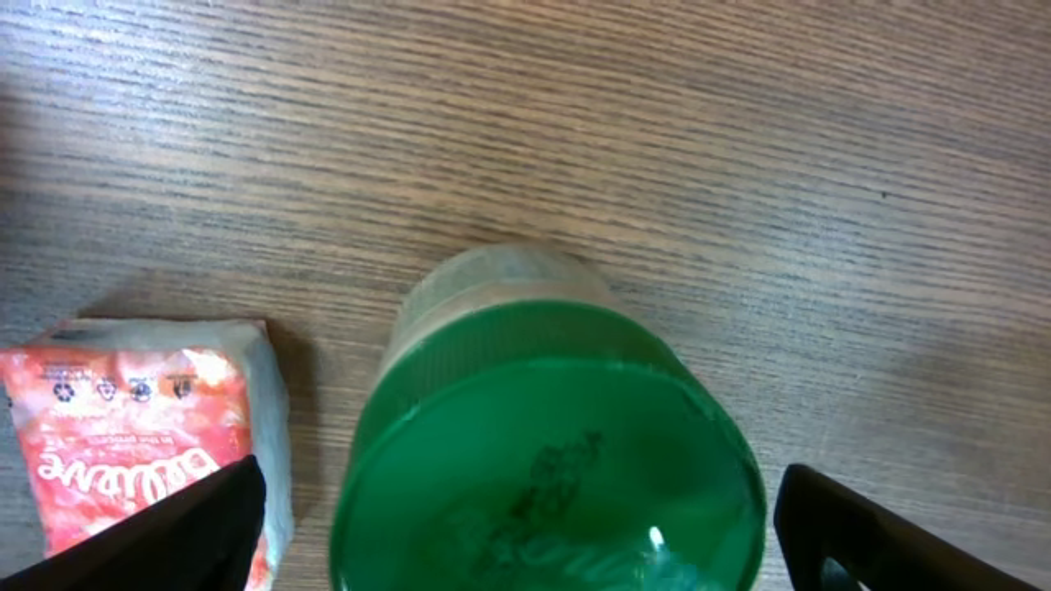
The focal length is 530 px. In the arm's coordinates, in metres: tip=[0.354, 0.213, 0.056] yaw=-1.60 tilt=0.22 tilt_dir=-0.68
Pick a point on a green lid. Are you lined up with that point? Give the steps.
Green lid: at (550, 444)
Spot straight below the gripper: (518, 489)
Gap right in the picture ≈ 0.001 m
Gap up in the picture ≈ 0.019 m
Picture right, in the arm's axes = (cos(yaw), sin(yaw)) = (cos(-1.60), sin(-1.60)) = (-0.029, -1.000)
Picture up, in the arm's axes = (-sin(yaw), cos(yaw)) = (1.000, -0.029)
Move = gap right * picture right + gap up * picture up = 0.001 * (-0.029, -1.000) + 0.019 * (1.000, -0.029) = (0.019, -0.002) m
New position = tip + move = (0.354, 0.213) + (0.019, -0.002) = (0.373, 0.211) m
Distance to move = sqrt(0.019^2 + (-0.002)^2) = 0.019 m
Lined up (within 0.02 m)? 0.019 < 0.02, so yes
